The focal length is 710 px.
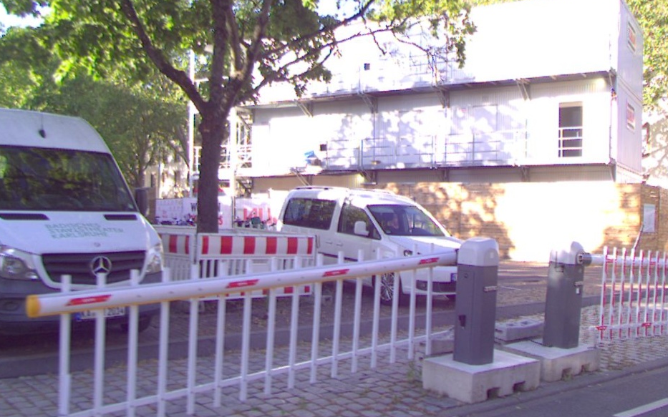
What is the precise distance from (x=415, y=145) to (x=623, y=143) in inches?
289

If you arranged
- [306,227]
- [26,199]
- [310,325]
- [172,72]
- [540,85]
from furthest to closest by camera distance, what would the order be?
[540,85] > [306,227] > [172,72] > [310,325] > [26,199]

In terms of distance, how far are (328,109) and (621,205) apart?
12.2 meters

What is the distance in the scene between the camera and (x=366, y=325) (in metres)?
9.44

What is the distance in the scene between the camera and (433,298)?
21.3ft

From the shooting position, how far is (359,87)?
2804cm

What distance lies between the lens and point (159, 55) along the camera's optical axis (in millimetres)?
10683

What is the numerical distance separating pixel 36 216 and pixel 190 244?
8.85 feet

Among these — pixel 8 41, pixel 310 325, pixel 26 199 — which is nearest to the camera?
pixel 26 199

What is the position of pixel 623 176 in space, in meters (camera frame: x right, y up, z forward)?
(9.84, 1.06, 23.92)

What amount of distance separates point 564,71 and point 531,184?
3.70m

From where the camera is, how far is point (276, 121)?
30.2 meters

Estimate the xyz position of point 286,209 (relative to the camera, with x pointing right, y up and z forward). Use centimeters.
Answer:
(-93, -3, 1416)

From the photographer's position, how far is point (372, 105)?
90.9 ft

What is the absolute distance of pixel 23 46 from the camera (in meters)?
10.2

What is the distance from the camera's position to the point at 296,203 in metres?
14.0

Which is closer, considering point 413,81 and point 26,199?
point 26,199

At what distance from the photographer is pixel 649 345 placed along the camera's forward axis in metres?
8.93

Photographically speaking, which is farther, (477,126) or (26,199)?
(477,126)

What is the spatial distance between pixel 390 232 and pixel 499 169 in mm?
12840

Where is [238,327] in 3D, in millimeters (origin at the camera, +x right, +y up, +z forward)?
(-1183, -1428, 8822)

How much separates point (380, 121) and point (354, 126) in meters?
1.18

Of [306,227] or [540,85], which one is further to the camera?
[540,85]
